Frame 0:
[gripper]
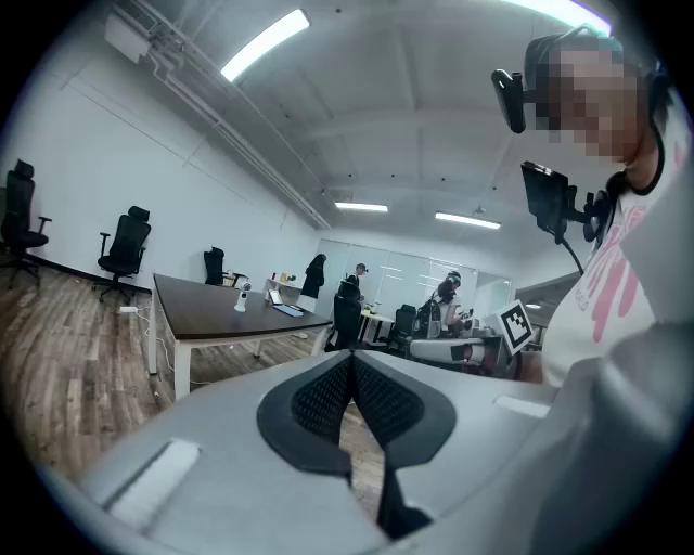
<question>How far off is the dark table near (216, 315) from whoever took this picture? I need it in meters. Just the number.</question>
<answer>0.64</answer>
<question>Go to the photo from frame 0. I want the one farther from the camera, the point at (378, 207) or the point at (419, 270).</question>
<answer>point at (419, 270)</answer>
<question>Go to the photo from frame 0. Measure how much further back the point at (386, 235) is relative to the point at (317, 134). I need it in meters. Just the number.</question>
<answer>1.65</answer>
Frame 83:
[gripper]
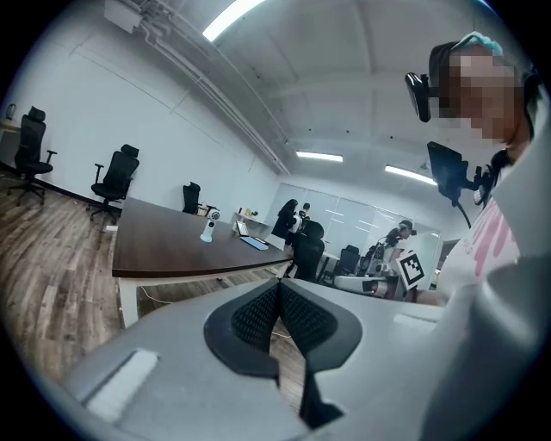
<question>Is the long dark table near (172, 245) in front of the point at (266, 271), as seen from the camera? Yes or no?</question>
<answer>Yes</answer>
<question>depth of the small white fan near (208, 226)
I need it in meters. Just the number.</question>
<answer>0.68</answer>
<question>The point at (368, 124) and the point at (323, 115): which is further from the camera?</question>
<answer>point at (323, 115)</answer>
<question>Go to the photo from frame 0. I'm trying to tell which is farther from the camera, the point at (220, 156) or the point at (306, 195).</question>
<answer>point at (306, 195)</answer>
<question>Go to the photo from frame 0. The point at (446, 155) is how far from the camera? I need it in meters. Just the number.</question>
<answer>2.31</answer>
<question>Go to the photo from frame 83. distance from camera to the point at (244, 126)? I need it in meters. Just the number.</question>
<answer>2.63</answer>
